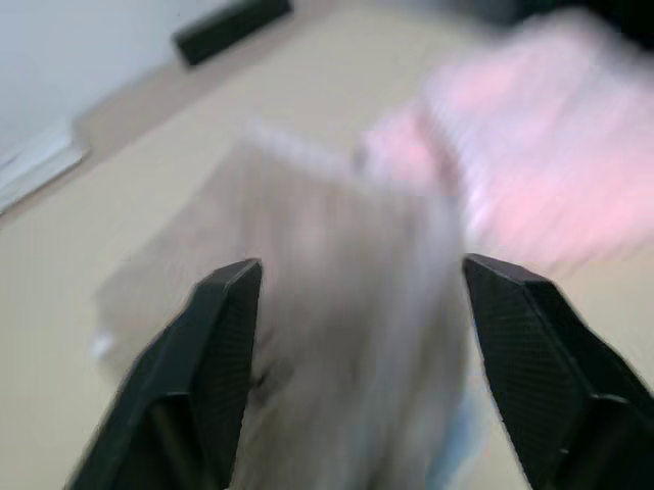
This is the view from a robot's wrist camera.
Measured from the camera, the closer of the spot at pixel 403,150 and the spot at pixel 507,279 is the spot at pixel 507,279.
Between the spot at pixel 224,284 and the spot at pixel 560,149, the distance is 19cm.
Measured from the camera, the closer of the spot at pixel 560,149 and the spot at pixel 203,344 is the spot at pixel 203,344.
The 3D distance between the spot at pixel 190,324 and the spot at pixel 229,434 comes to 2cm.
